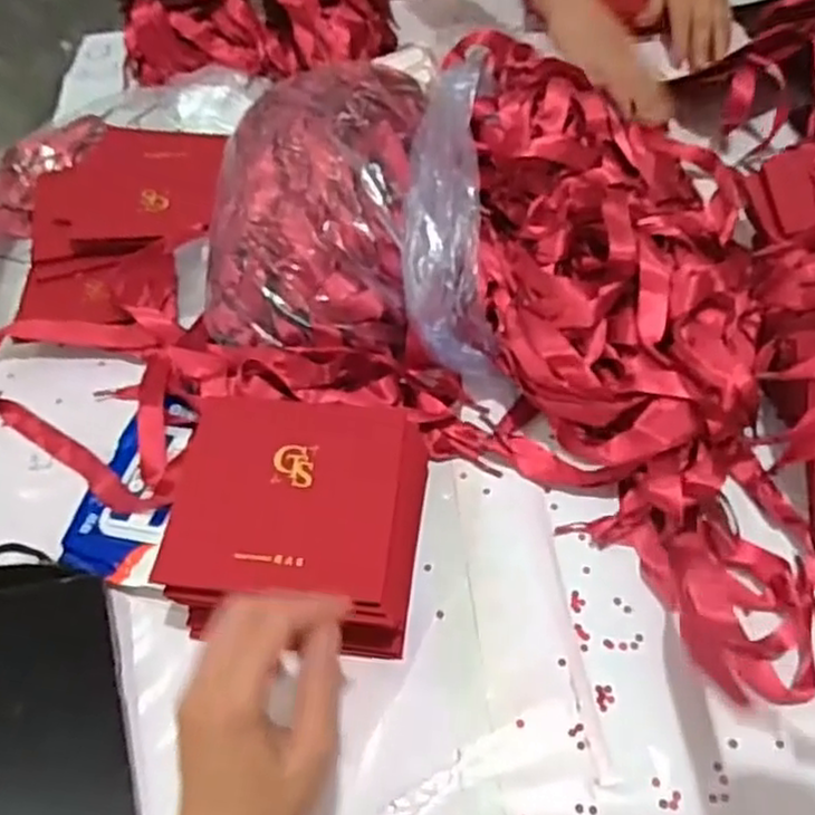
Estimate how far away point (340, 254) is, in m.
0.590
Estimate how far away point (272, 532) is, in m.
0.490
